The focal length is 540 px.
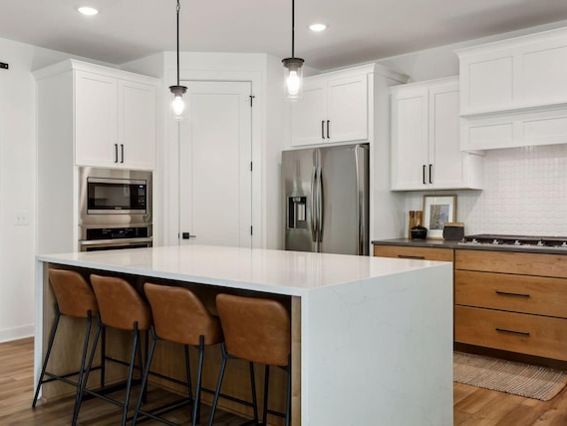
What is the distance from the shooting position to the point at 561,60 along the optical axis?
3.78 metres

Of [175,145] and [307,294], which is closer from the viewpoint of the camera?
[307,294]

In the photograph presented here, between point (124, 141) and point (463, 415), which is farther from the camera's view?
point (124, 141)

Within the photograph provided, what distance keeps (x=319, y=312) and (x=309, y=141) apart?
11.0ft

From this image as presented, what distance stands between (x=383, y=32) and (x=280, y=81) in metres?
1.17

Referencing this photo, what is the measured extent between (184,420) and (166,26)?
2.99m

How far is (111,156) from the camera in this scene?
15.6ft

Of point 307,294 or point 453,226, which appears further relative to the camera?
point 453,226

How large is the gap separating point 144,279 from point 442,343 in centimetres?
181

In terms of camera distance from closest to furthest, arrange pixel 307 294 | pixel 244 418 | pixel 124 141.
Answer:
pixel 307 294 → pixel 244 418 → pixel 124 141

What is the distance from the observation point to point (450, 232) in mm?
4577

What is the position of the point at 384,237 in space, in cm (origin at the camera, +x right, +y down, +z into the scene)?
(89, 22, 481)

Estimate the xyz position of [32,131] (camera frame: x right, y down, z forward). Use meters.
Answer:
(-2.25, -0.73, 4.85)

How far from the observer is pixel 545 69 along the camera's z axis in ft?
12.6

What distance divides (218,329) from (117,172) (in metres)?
2.78

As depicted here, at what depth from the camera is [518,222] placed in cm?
442

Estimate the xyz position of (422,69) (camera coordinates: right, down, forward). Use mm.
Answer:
(1284, -1331, 5022)

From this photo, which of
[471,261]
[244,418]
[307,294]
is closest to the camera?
[307,294]

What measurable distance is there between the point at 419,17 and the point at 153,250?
8.60 feet

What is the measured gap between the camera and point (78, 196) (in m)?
4.55

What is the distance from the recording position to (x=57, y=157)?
4.66 m

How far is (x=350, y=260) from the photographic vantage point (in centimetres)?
277

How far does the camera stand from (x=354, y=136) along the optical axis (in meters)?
4.78
